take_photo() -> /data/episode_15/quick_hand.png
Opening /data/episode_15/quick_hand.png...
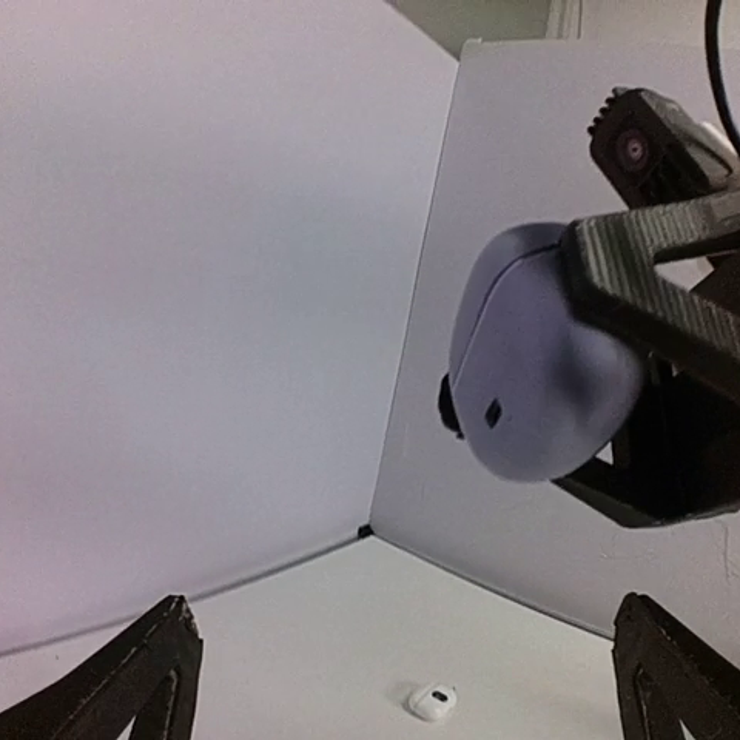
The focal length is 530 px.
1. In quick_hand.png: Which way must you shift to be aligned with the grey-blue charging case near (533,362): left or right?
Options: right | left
right
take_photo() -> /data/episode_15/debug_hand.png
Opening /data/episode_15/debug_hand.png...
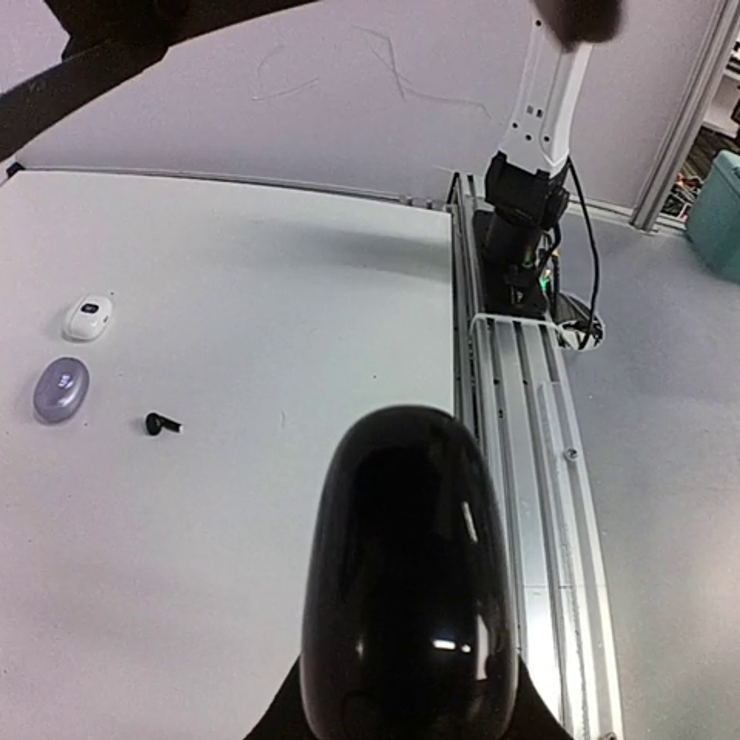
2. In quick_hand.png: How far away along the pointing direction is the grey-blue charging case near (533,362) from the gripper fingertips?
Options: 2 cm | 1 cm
2 cm
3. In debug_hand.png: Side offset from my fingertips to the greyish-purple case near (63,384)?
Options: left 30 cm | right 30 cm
left 30 cm
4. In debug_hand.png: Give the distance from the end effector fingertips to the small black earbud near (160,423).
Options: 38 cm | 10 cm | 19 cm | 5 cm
38 cm
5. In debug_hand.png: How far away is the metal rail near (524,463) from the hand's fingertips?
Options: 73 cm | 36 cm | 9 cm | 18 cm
36 cm
